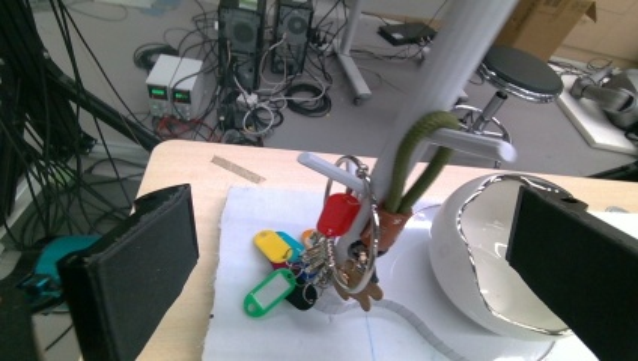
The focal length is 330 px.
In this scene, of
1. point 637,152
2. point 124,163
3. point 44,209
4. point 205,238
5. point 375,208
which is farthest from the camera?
point 637,152

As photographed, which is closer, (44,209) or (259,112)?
(44,209)

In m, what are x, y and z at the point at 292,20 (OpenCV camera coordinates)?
(-0.119, -0.718, 1.457)

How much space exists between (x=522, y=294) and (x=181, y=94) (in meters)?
1.209

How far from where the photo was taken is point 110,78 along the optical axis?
138.1 cm

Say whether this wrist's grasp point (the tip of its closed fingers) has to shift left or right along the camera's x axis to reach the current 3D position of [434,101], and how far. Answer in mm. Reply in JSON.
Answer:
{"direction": "right", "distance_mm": 39}

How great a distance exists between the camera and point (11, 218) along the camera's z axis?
0.871 meters

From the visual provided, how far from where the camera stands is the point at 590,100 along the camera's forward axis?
6.555 ft

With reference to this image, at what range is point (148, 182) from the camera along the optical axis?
0.348 meters

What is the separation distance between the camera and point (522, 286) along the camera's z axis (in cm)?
29.8

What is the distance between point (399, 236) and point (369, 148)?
1123 millimetres

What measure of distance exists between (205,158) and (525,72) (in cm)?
123.2

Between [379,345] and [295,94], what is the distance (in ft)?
4.566

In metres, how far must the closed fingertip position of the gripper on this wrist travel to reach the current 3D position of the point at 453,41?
0.072

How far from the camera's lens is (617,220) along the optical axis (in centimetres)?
43.6

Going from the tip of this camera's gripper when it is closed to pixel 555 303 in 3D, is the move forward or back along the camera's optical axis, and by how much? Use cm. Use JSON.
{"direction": "back", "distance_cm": 3.7}

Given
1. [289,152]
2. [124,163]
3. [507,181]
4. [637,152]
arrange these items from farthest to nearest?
[637,152]
[124,163]
[289,152]
[507,181]

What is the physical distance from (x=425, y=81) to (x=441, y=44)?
0.016 meters

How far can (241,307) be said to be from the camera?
0.267 m

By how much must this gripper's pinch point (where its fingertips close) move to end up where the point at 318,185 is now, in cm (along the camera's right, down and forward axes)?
(-1.1, -0.1, 27.8)

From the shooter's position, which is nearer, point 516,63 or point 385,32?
point 516,63

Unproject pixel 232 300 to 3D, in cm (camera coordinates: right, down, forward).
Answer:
(-7.2, 9.9, 26.9)

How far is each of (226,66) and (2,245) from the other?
0.932 metres

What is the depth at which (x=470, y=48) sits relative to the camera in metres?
0.121

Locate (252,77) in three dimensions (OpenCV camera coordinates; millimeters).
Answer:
(-298, -457, 1445)

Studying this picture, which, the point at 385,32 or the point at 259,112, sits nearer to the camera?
the point at 259,112

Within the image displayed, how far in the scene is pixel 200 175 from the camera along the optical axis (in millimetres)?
368
